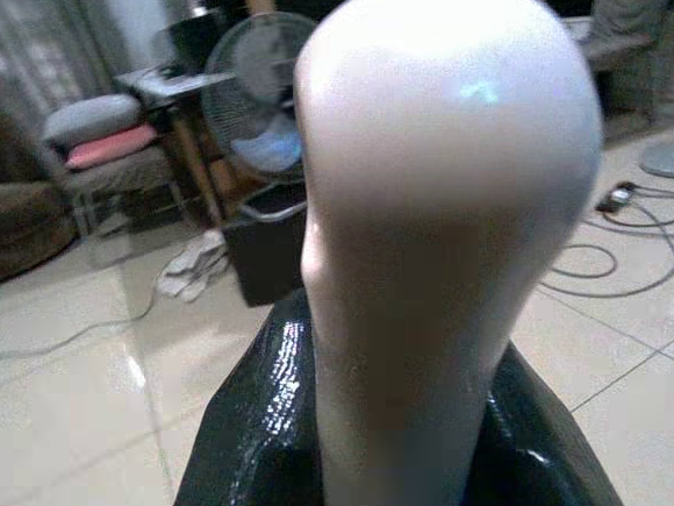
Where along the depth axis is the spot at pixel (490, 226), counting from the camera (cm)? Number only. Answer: 5.7
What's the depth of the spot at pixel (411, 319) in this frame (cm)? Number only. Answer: 6.0
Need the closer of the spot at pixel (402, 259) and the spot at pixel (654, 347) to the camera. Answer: spot at pixel (402, 259)
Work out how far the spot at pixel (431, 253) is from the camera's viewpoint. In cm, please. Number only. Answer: 5.7
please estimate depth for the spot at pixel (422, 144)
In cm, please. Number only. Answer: 5.2
